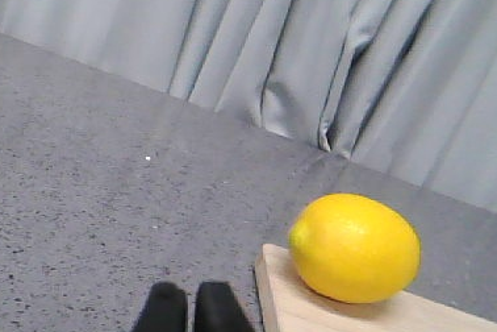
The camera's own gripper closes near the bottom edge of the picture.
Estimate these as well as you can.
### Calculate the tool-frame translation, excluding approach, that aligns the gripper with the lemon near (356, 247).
right by 0.094 m / down by 0.107 m

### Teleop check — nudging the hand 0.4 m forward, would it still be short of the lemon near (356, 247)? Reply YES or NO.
NO

